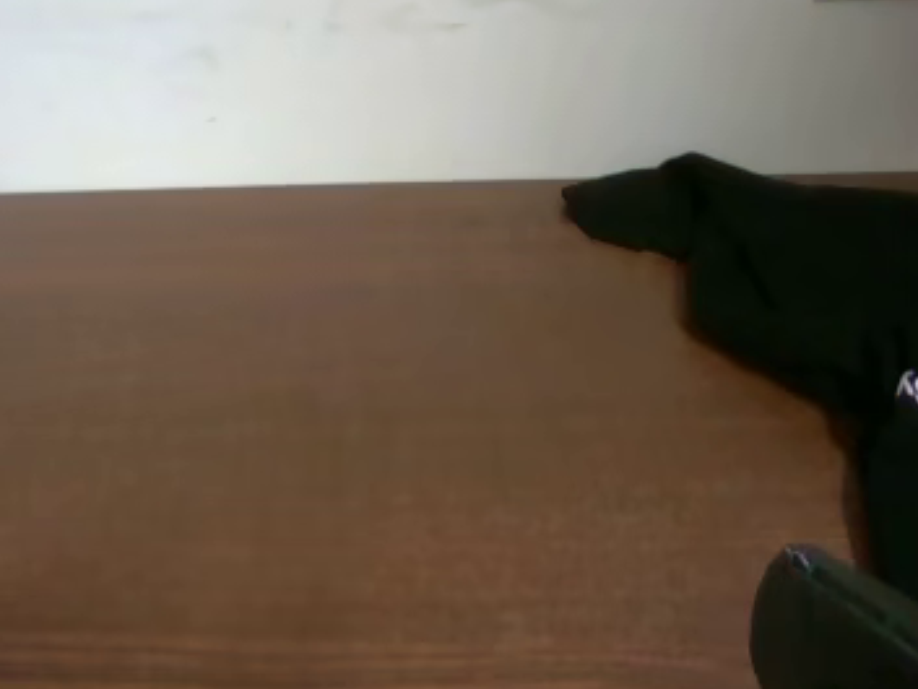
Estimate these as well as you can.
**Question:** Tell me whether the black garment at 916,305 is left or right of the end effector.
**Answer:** right

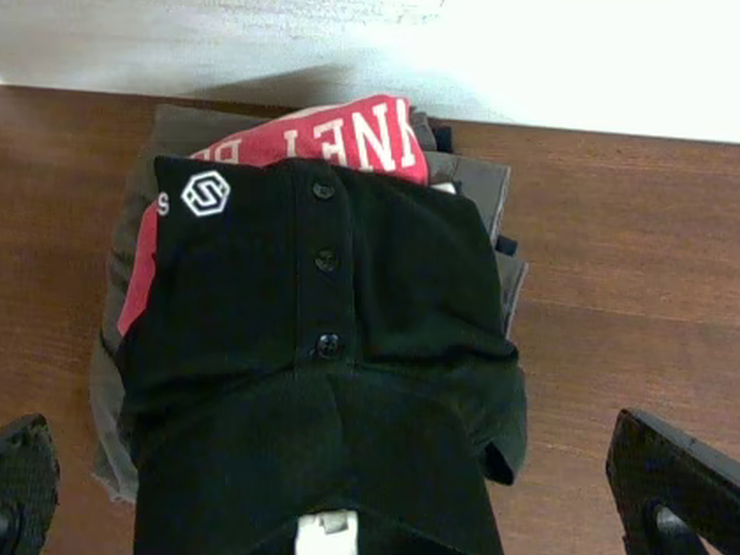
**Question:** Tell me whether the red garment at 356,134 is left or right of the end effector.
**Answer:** right

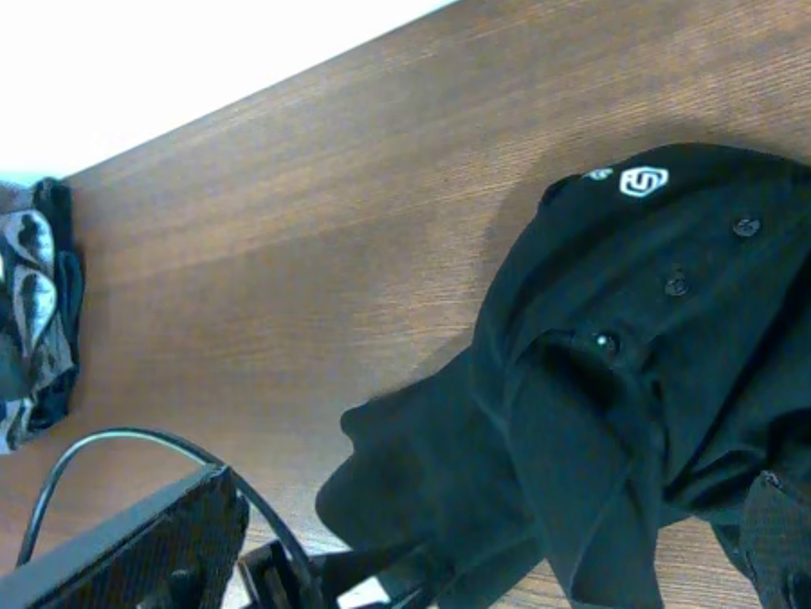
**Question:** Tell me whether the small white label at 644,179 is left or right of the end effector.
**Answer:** right

